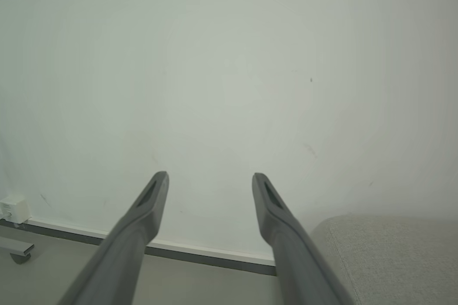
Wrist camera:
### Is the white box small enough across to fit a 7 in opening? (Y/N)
Y

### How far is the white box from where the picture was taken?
Depth: 30.5 in.

